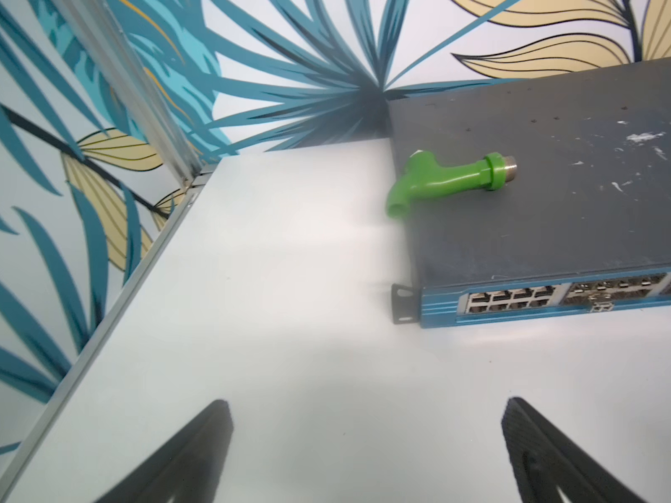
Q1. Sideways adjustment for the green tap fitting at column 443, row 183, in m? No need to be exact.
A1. 0.06 m right

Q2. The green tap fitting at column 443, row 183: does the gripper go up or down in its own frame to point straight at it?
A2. up

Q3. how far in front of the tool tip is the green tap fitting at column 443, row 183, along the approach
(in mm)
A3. 160 mm

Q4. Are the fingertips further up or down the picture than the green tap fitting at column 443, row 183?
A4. down

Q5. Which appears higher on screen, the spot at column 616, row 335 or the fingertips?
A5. the spot at column 616, row 335

